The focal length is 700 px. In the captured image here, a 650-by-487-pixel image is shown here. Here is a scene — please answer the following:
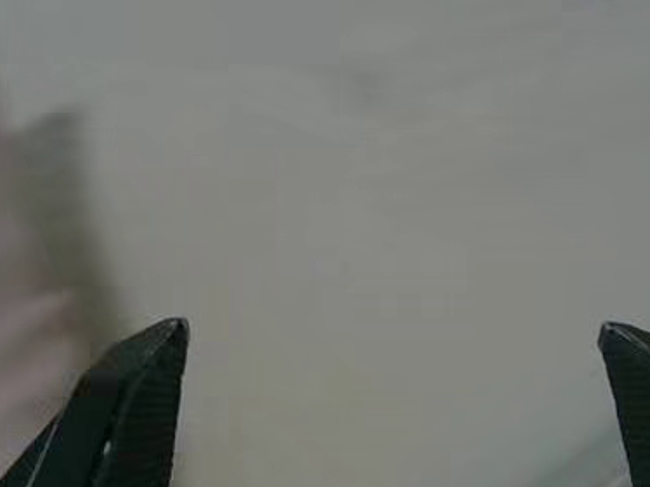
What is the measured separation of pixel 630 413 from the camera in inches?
4.12

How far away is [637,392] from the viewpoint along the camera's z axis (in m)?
0.102

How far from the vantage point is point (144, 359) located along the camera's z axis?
3.72 inches

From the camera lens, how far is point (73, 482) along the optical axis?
0.244 feet

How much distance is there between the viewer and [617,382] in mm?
109

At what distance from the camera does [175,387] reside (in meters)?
0.106
